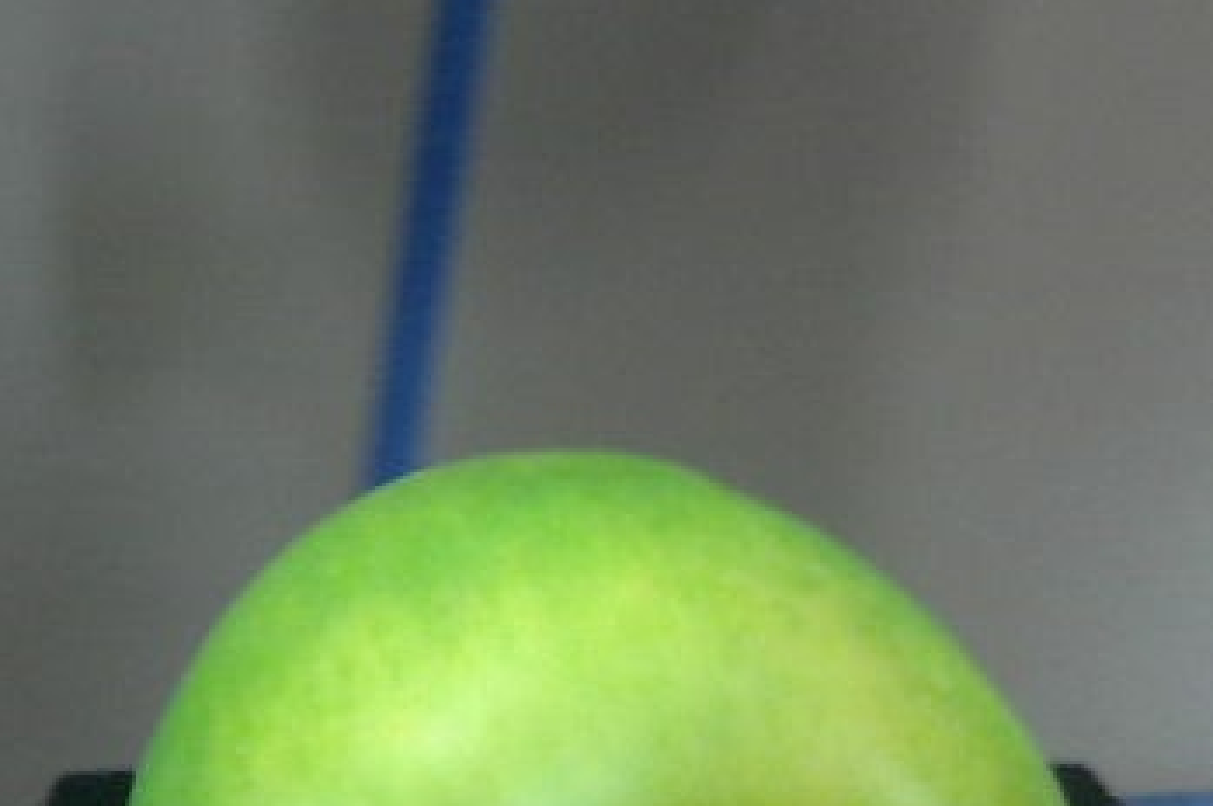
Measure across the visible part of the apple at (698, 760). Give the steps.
Real span ≈ 7.5 cm
Edges: (144, 760), (1040, 760)
Span in the image = 1040 − 144 = 896 px
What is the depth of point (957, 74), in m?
0.30
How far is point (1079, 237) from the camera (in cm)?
30.9
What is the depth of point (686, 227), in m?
0.29
